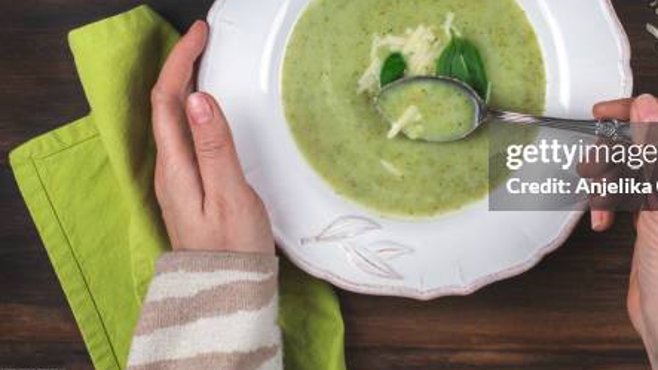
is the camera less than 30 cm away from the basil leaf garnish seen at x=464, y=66 no
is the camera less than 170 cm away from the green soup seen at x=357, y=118 yes
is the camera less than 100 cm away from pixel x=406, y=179 yes
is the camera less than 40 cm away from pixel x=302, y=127 no
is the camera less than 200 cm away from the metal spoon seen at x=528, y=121 yes
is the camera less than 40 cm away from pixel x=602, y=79 no
